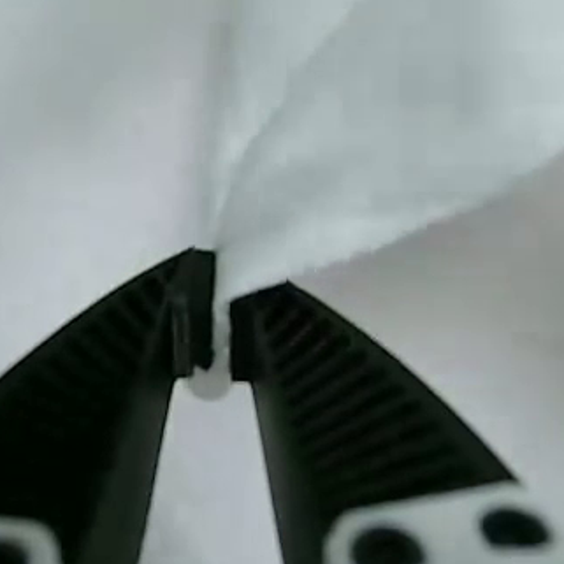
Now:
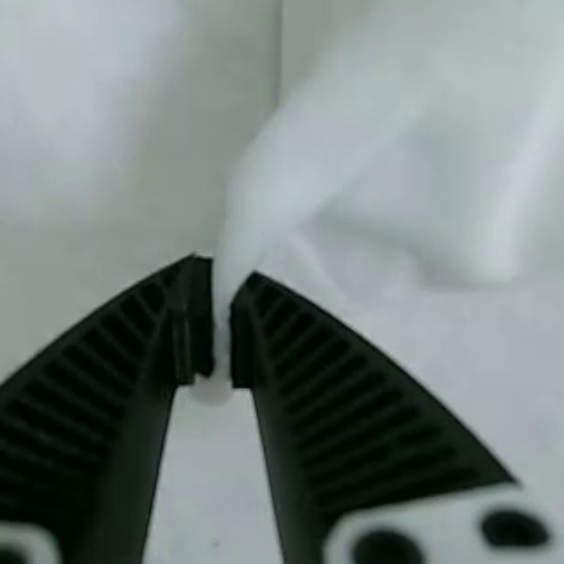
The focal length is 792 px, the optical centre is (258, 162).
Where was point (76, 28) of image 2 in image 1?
hidden
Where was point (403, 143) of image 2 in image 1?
hidden
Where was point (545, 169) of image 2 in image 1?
hidden
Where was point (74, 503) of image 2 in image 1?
on the gripper
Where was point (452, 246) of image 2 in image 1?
hidden
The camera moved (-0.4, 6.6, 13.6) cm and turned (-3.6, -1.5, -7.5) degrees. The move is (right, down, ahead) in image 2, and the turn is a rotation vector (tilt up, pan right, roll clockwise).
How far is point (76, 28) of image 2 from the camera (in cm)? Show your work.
Same point in image 1: hidden, so can't triangulate
Estimated depth ≈ 14.0 cm
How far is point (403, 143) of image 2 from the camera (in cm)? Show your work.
Same point in image 1: hidden, so can't triangulate
Estimated depth ≈ 13.1 cm
